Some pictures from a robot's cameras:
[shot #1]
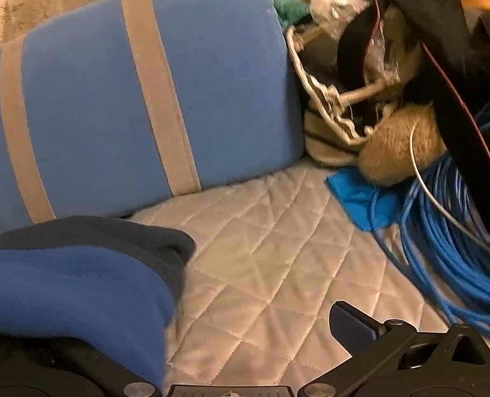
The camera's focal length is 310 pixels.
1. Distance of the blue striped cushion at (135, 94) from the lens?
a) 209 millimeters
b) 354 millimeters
b) 354 millimeters
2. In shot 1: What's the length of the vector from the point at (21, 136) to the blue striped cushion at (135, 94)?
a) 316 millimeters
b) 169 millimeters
b) 169 millimeters
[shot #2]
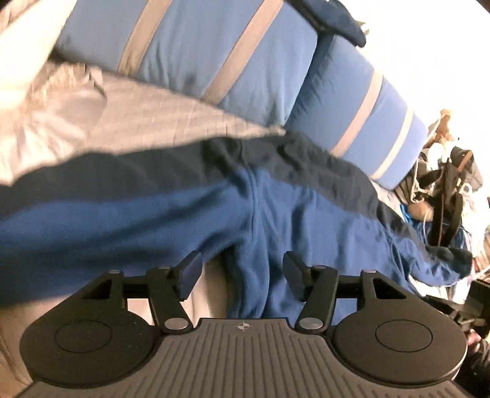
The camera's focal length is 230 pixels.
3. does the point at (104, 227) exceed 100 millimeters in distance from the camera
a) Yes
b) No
a) Yes
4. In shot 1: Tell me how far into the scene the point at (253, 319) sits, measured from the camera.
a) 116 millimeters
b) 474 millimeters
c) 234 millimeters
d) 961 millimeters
c) 234 millimeters
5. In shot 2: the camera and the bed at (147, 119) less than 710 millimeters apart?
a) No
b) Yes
b) Yes
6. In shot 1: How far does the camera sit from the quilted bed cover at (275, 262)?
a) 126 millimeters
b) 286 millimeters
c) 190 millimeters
b) 286 millimeters
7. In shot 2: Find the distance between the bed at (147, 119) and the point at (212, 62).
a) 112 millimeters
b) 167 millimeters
b) 167 millimeters
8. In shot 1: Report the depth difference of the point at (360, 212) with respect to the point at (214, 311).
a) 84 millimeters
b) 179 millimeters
a) 84 millimeters
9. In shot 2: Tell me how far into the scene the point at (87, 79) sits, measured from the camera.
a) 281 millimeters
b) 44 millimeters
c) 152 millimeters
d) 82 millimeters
a) 281 millimeters
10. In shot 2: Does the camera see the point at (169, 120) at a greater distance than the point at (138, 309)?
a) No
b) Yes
b) Yes
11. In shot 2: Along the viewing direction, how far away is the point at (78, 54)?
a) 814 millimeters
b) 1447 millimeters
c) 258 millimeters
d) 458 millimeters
c) 258 millimeters
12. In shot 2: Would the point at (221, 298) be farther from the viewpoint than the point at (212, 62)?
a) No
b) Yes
a) No
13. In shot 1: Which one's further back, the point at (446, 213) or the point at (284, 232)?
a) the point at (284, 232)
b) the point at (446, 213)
a) the point at (284, 232)
